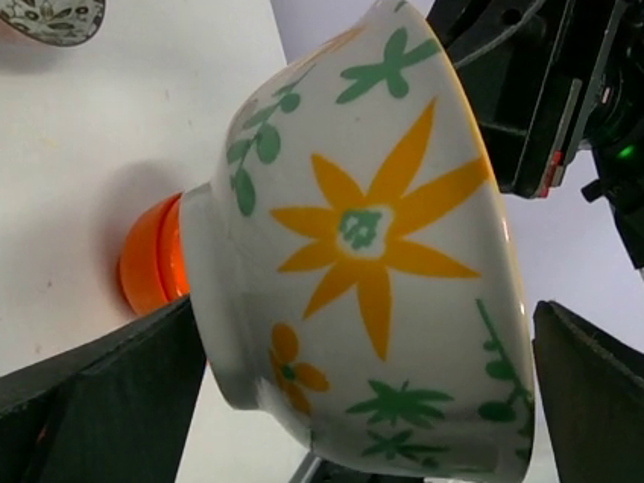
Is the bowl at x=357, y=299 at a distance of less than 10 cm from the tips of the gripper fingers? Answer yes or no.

yes

